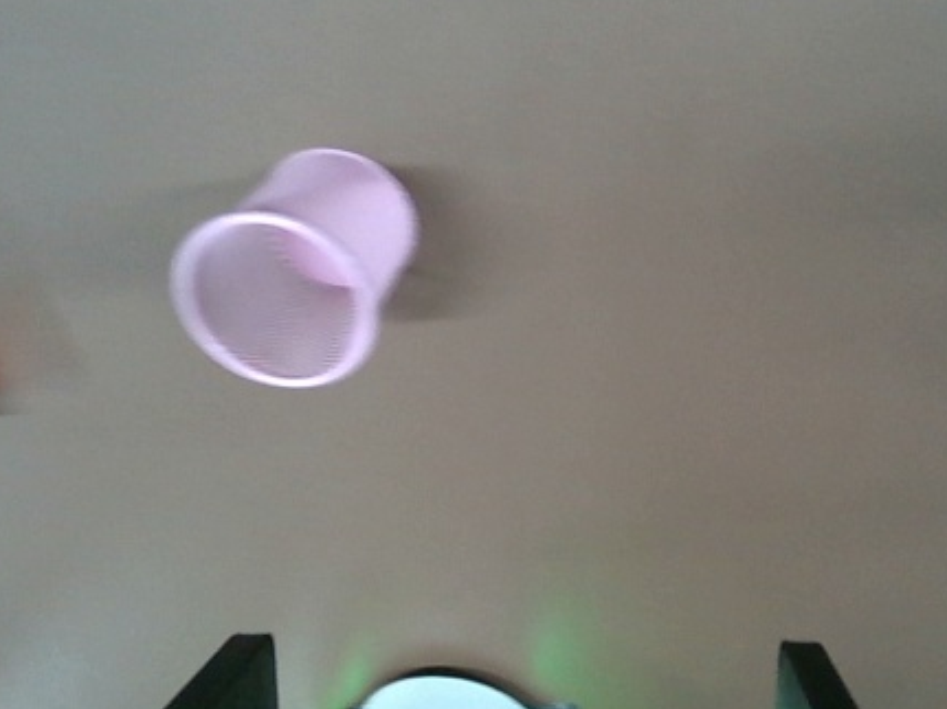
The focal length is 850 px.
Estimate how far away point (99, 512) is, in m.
0.601
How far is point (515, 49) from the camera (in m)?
0.414
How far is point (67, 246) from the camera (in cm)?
48.9
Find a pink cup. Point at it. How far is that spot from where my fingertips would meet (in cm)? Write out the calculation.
Where the fingertips would meet: pixel (526, 693), depth ≈ 16.4 cm
Pink cup: pixel (282, 284), depth ≈ 46.4 cm
Forward = object depth − fingertip depth = 46.4 − 16.4 = 30.0 cm
Right of the fingertips ≈ -15.2 cm
Down from the fingertips ≈ -11.0 cm
Straight-line distance = √(forward² + right² + down²) = √(30.0² + (-15.2)² + (-11.0)²) = 35.4 cm
